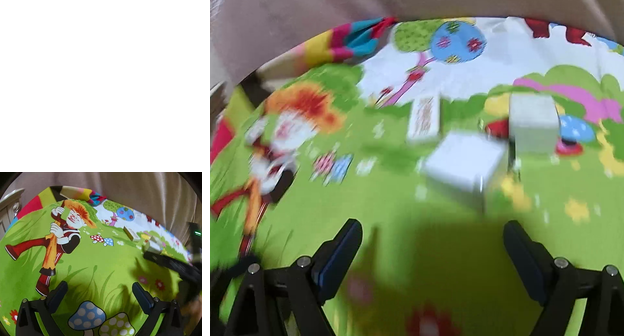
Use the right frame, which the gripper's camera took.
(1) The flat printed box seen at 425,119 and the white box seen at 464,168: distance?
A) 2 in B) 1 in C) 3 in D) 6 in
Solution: C
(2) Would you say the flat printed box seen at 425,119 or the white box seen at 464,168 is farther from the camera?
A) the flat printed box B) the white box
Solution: A
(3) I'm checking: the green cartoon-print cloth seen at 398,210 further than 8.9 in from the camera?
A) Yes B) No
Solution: B
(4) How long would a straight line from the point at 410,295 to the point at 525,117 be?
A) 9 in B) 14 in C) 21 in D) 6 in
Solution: D
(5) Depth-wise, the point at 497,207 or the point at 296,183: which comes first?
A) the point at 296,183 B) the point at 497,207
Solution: B
